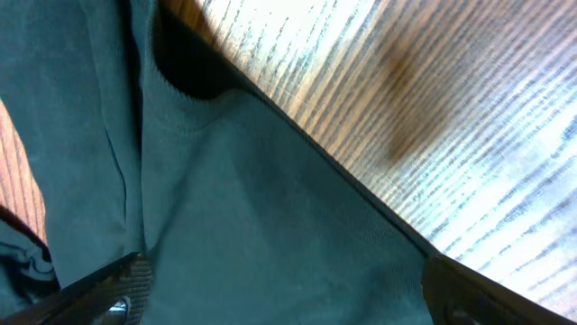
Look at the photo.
Question: ok so the point at <327, 271> and the point at <332, 22>, which one is further away from the camera in this shot
Answer: The point at <327, 271>

Question: Which of the point at <464, 185> or the point at <291, 241> is the shorter distance from the camera?
Answer: The point at <464, 185>

Question: Estimate the distance between the camera and the point at <391, 272>. A rough figure will do.
Answer: Around 146 millimeters

Question: Which object, the point at <290, 204> or the point at <347, 106>, has more distance to the camera?
Answer: The point at <290, 204>

Question: How far are the point at <290, 204> and the point at <391, 272> from each other? A rough figure will do.
Answer: Around 61 millimeters

Question: The point at <291, 241> is how far from the point at <327, 271>? A rough figure will do.
Answer: Around 26 millimeters

